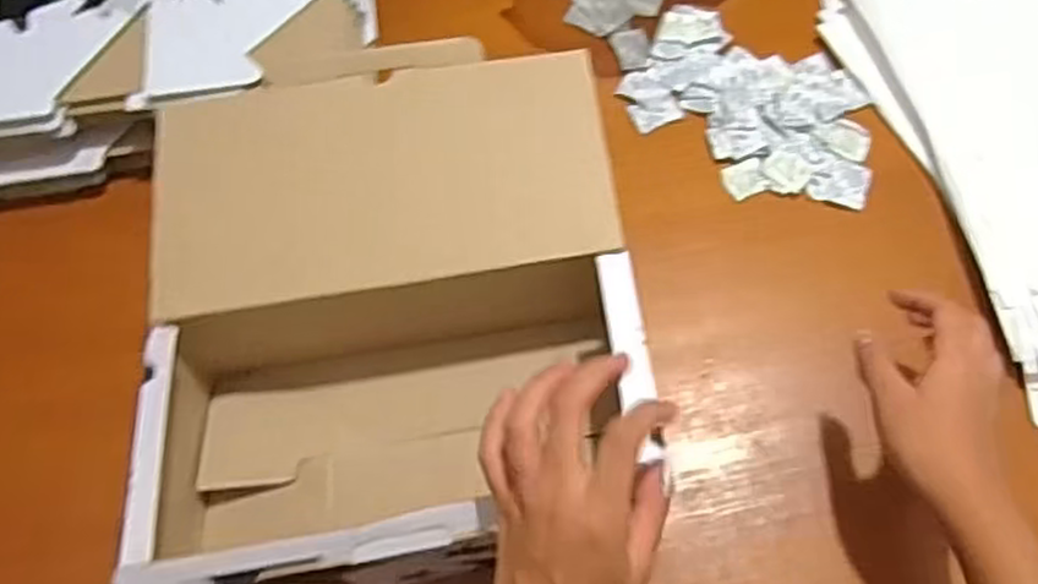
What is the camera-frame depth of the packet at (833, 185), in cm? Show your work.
Edges: (809, 177), (868, 192)
Real size across the line of sight: about 4.6 cm
Size in pixels = sqrt((868 - 809)^2 + (192 - 177)^2) = 61 px
Focal length: about 880 px
Depth = focal length * real size / size in pixels = 880 * 4.6 / 61 = 66.4 cm
